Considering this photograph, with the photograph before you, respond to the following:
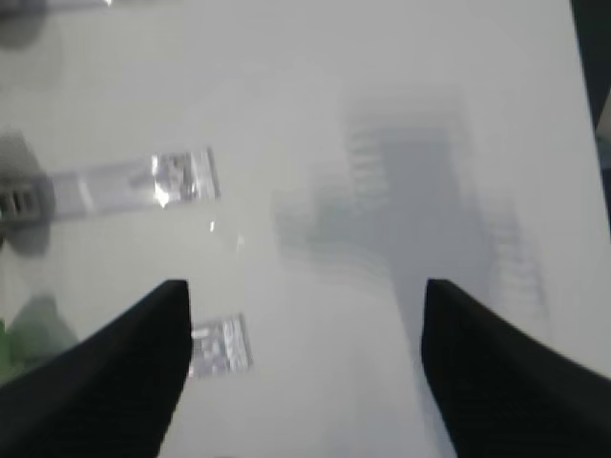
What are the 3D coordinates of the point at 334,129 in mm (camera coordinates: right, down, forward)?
(18, -60, 325)

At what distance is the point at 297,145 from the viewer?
32.4 centimetres

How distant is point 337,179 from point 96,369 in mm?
261

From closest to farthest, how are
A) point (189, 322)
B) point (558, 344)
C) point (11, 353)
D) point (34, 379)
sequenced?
1. point (34, 379)
2. point (189, 322)
3. point (11, 353)
4. point (558, 344)

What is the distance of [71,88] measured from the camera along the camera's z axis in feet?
1.04

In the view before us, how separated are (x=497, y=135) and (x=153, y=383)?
0.985ft

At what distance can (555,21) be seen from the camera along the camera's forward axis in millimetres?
328

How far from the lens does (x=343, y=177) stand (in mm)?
327

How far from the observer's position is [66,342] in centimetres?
32.4

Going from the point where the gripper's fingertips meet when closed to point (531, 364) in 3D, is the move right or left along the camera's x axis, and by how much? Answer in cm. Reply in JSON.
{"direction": "right", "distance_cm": 3.8}

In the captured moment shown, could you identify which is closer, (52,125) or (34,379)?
(34,379)

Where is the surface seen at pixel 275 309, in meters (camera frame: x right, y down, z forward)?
(-0.023, 0.067, 0.328)

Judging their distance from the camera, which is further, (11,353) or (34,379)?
(11,353)

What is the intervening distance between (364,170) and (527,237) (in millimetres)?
126

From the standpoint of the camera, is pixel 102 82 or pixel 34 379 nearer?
pixel 34 379

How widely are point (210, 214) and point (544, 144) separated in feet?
0.79

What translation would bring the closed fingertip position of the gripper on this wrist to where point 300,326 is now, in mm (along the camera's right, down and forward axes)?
(-5, 54, 207)

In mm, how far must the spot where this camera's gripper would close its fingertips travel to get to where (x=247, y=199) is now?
210

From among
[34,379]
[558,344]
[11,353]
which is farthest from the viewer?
[558,344]

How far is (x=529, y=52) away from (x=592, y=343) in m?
0.21

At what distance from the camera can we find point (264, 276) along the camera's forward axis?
12.89 inches

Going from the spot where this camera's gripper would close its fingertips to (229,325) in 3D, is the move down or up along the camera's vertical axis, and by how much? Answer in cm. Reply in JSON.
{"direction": "down", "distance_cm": 5.3}

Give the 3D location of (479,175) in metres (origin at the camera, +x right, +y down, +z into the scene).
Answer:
(0.121, -0.028, 0.330)

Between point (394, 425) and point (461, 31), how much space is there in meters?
0.28

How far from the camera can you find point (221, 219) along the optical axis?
1.065 ft

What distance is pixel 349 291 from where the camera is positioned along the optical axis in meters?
0.33

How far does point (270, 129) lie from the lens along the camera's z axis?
0.32 meters
